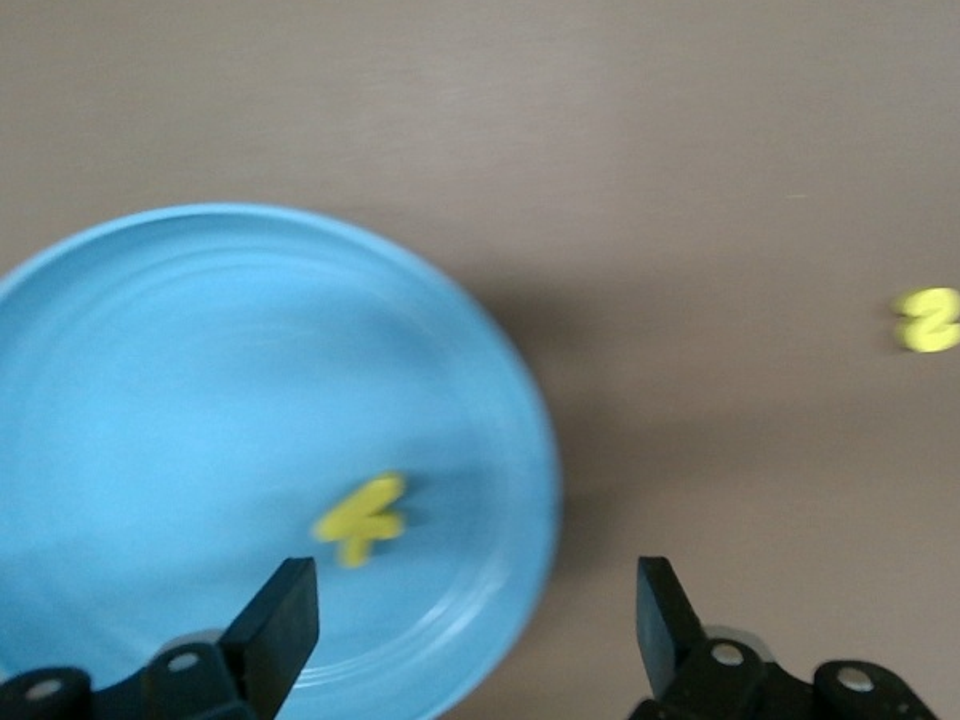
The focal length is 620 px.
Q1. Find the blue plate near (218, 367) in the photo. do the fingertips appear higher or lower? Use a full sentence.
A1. In the photo, the fingertips appear lower than the blue plate near (218, 367).

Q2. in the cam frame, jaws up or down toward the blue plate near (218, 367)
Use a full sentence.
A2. The gripper, to aim squarely at the blue plate near (218, 367), must move in the image up.

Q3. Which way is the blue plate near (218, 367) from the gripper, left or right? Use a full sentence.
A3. From the hand's current position, the blue plate near (218, 367) is to the left.

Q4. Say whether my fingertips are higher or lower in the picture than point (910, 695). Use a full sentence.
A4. In the picture, the fingertips appear higher than point (910, 695).

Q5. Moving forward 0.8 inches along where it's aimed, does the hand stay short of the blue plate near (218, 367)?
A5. yes

